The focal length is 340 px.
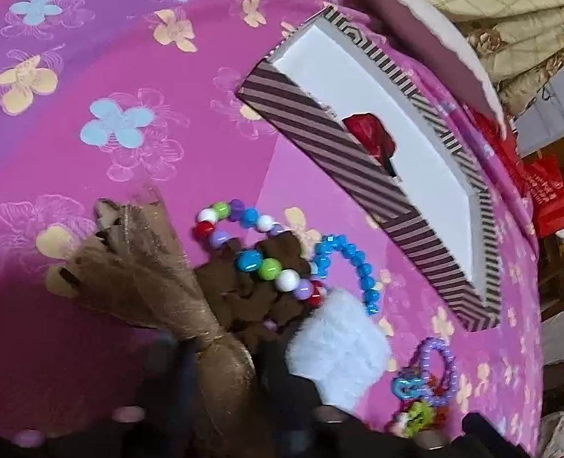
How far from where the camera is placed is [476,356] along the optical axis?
316 mm

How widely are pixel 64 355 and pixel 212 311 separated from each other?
0.209 feet

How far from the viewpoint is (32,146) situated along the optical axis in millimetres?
122

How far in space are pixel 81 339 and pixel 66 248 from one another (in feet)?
0.130

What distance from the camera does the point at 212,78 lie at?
0.695 ft

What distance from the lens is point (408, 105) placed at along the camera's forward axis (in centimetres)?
39.1

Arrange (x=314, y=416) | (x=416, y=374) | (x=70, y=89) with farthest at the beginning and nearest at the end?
1. (x=416, y=374)
2. (x=70, y=89)
3. (x=314, y=416)

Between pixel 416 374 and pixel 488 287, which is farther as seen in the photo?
pixel 488 287

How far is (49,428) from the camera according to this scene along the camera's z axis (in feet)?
0.286

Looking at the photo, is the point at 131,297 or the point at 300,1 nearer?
the point at 131,297

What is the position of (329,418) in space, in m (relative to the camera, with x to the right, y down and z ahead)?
(0.014, 0.048, 0.075)

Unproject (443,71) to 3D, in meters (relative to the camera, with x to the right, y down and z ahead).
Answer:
(0.329, -0.316, 0.558)

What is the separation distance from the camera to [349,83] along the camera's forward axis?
1.090ft

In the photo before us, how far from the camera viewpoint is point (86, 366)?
10.7 centimetres

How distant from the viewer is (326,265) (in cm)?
19.8

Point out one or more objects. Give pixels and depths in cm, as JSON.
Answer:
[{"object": "brown bow", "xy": [171, 302], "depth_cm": 10.9}]

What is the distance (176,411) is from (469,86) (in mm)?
712

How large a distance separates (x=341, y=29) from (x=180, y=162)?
30.2 centimetres
